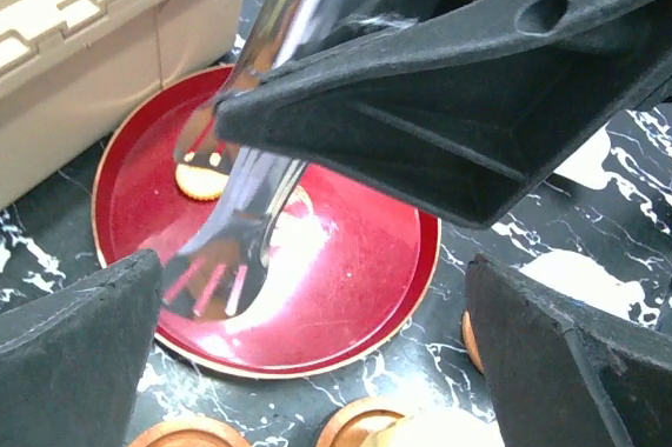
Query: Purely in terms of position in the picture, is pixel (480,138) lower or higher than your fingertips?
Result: higher
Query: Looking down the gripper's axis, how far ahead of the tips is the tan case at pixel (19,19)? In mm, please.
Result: about 174 mm
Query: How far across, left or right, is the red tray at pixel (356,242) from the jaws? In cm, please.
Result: right 3.5 cm
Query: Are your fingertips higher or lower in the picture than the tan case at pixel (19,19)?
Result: lower
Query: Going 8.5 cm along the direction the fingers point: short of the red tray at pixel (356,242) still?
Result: yes
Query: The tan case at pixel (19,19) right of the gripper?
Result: no
